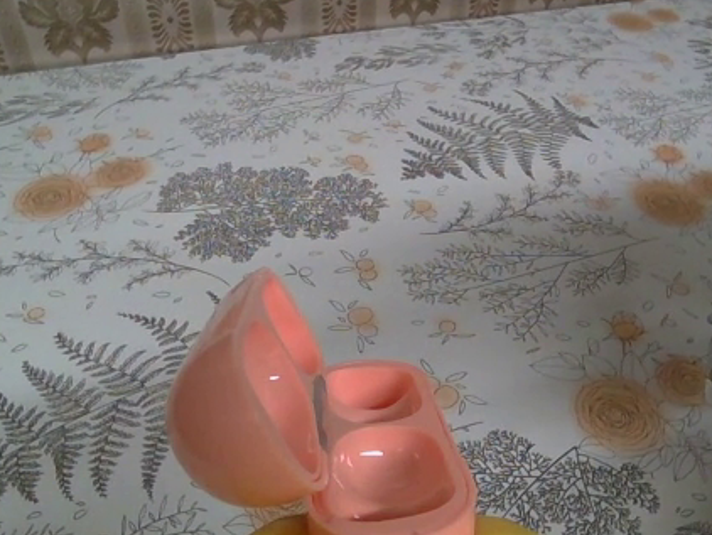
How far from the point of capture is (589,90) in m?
0.50

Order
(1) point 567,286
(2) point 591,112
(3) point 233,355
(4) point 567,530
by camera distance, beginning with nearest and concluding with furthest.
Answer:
1. (3) point 233,355
2. (4) point 567,530
3. (1) point 567,286
4. (2) point 591,112

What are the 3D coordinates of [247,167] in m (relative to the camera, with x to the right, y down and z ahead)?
(-0.067, -0.061, 0.415)

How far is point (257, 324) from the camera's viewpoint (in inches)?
3.58

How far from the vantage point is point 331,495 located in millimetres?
80

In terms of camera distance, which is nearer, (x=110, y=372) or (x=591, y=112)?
(x=110, y=372)

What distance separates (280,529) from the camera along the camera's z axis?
3.27 inches

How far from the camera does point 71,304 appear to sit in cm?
32.8

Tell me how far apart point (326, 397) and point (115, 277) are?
0.877 feet

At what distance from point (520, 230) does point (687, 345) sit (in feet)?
0.36

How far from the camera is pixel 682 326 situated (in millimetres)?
326

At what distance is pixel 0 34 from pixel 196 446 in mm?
540

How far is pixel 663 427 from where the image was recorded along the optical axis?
28.1 cm

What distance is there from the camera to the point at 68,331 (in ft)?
1.03

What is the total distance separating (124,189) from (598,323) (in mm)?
277

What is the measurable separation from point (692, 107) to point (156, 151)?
0.39 m

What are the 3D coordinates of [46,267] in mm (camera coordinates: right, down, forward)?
(-160, 0, 346)

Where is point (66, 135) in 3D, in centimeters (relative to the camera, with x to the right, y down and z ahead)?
(-18.6, -8.4, 43.5)

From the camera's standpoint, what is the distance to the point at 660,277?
35.2cm

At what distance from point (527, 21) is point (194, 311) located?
16.60 inches

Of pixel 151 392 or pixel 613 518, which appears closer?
pixel 613 518

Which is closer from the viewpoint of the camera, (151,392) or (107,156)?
(151,392)

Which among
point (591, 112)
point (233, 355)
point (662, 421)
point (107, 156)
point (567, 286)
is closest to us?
point (233, 355)
